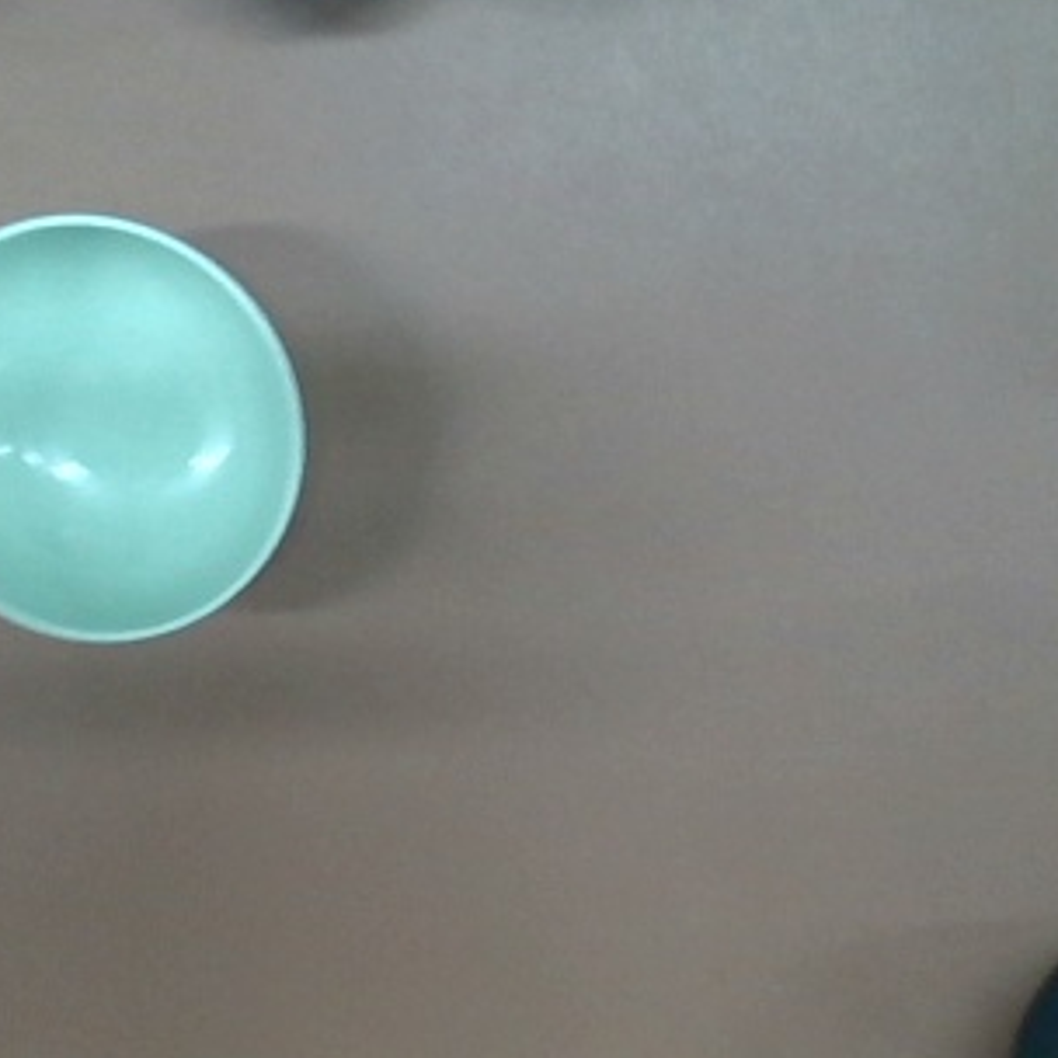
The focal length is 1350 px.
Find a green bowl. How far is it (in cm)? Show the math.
Pixel: (92, 412)
Endpoints: (92, 217), (92, 638)
Span in pixels = 638 - 217 = 421 px
True span ≈ 13.6 cm
Distance = focal length × true span / span in pixels = 1350 × 13.6 / 421 = 43.6 cm
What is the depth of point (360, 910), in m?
0.535
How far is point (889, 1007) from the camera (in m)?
0.536
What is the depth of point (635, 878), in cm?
52.3
